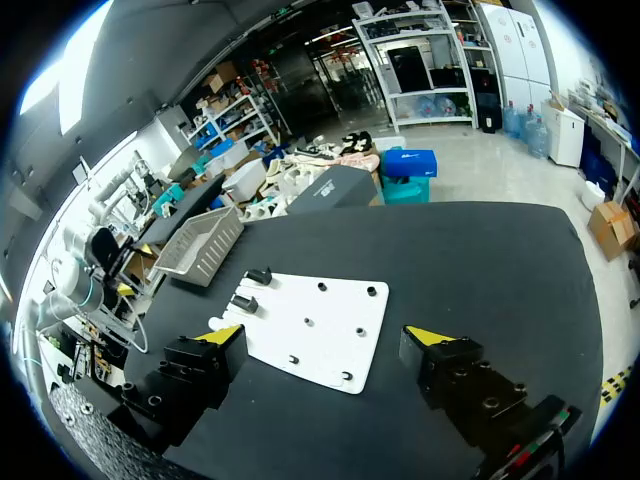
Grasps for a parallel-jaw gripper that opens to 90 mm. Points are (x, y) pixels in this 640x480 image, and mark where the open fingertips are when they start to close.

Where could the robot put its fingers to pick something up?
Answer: [[346, 387], [347, 363]]

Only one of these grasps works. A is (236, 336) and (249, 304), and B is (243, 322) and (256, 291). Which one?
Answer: B

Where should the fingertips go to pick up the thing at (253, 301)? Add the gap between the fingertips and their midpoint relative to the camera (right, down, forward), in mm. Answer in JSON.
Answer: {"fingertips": [[241, 321], [257, 292]], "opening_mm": 62, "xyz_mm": [-137, 101, 358]}

